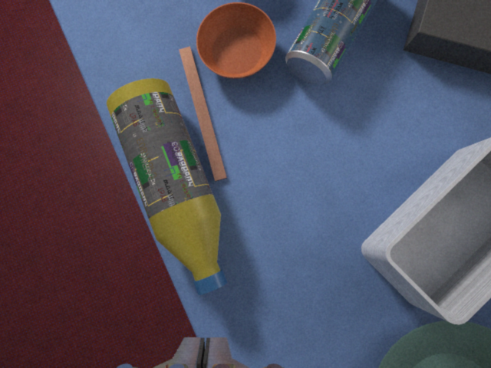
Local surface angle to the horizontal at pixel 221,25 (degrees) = 53
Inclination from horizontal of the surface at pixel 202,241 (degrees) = 35
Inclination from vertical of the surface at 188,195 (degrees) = 64
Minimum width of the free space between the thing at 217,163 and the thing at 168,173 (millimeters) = 15
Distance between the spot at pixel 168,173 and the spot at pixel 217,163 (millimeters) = 76
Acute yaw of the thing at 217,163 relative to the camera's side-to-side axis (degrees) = 74
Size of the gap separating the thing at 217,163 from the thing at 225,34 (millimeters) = 16
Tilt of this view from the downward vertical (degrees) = 7
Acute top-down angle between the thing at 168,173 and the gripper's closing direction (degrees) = 68
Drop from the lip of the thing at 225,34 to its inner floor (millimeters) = 24
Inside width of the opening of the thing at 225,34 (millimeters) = 82
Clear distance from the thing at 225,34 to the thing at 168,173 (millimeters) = 43
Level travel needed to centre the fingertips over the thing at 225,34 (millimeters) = 245
